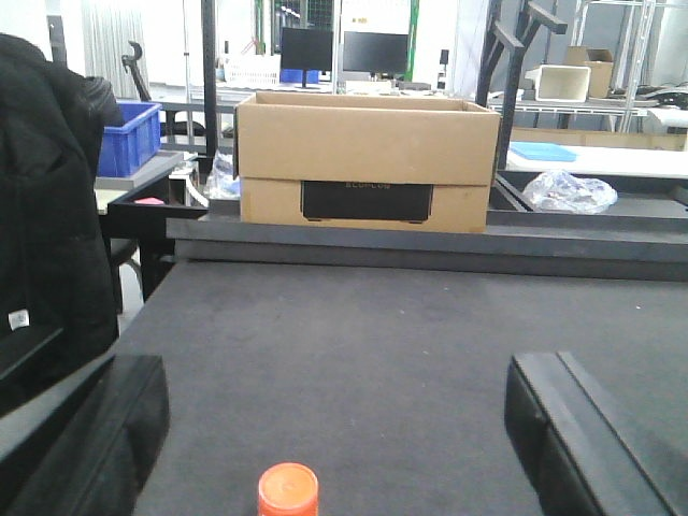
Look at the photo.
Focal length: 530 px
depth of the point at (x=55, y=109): 40.2 inches
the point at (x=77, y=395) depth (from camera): 3.5 inches
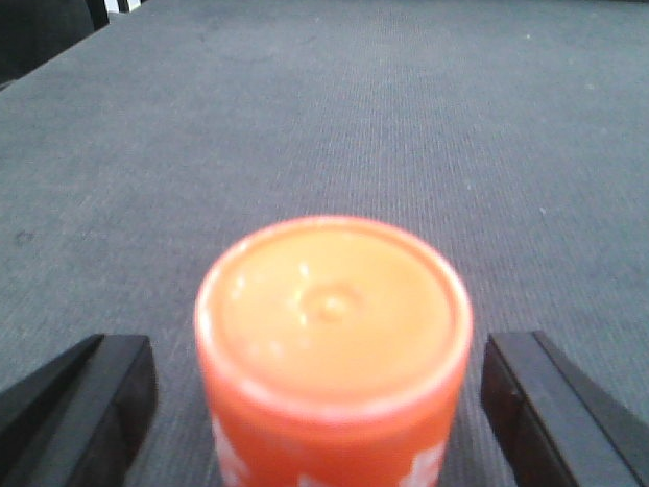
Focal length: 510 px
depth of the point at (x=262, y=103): 12.0 inches
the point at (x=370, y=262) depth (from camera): 3.9 inches
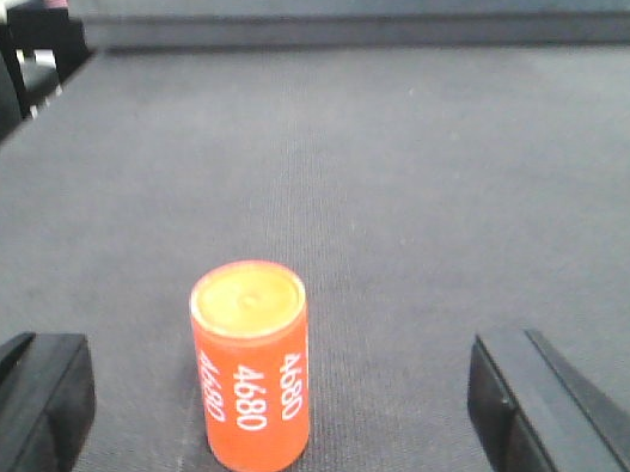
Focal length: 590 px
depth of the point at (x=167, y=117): 22.8 inches
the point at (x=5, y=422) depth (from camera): 3.5 inches
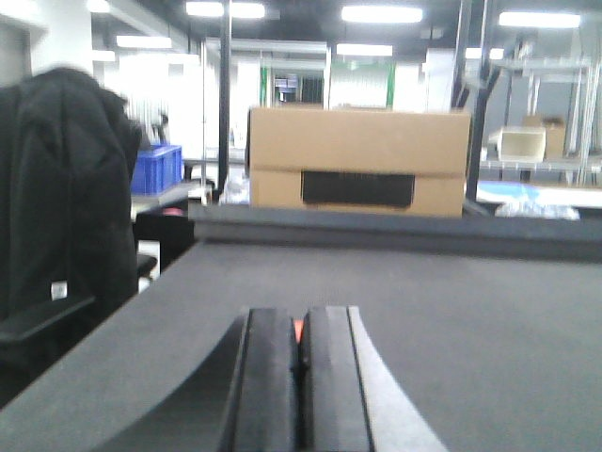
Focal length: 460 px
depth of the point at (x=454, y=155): 37.8 inches
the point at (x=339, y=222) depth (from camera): 37.8 inches
